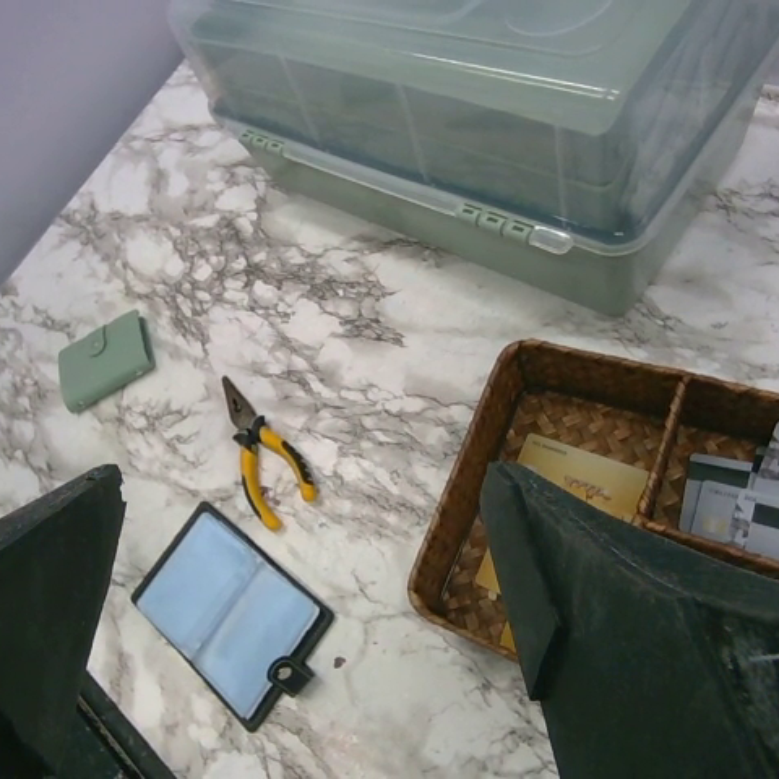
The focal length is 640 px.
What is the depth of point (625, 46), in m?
0.322
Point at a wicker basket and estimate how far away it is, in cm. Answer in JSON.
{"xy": [641, 414], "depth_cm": 44.3}
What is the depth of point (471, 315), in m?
0.533
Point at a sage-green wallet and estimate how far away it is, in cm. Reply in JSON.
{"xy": [111, 356], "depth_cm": 65.8}
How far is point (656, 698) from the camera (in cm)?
7.5
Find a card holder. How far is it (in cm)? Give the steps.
Position in the image: (223, 604)
Opposite edges: (191, 665), (278, 566)
Span in the image = sqrt((278 - 191)^2 + (665 - 566)^2) = 132 px
Actual span: about 10.3 cm
Depth = focal length * actual span / span in the image = 640 * 10.3 / 132 = 49.9 cm
